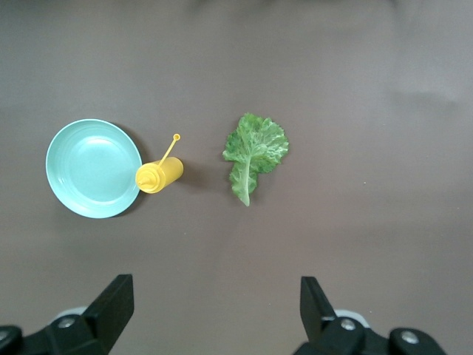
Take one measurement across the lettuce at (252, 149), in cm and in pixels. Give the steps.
True span ≈ 14.0 cm
Edge pixels: (230, 180), (273, 122)
Span in pixels = √((273 − 230)² + (180 − 122)²) = 72 px
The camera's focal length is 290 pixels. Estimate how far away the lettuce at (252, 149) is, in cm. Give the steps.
Depth = focal length × true span / span in pixels = 290 × 14.0 / 72 = 56.4 cm
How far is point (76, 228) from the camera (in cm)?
61.3
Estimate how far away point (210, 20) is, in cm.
53.8
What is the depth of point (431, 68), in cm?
53.2
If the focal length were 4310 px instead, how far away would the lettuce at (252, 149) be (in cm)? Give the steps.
Depth = focal length × true span / span in pixels = 4310 × 14.0 / 72 = 838.1 cm
